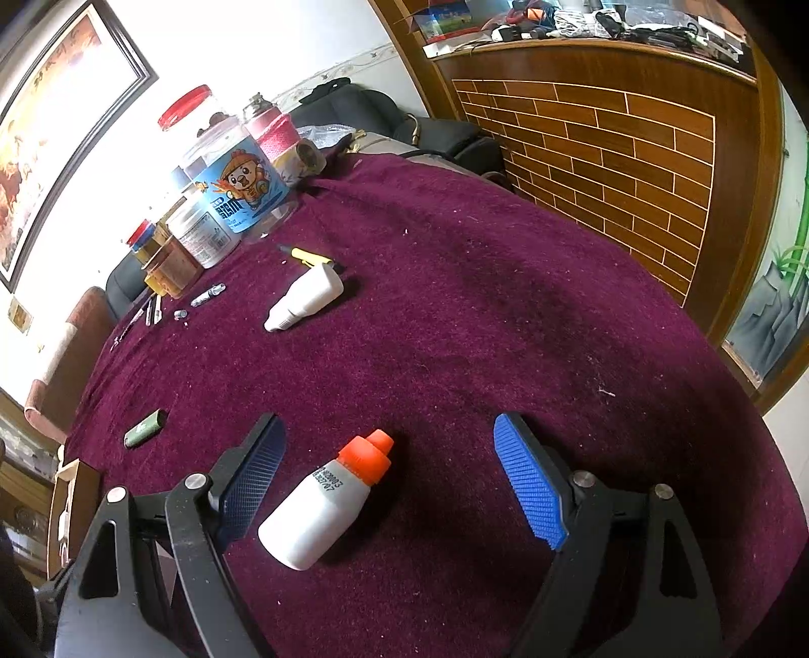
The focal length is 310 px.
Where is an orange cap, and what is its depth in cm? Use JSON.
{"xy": [364, 459], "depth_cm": 11.5}
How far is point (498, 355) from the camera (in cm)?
13.5
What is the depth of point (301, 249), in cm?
28.8
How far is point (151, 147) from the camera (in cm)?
104.4
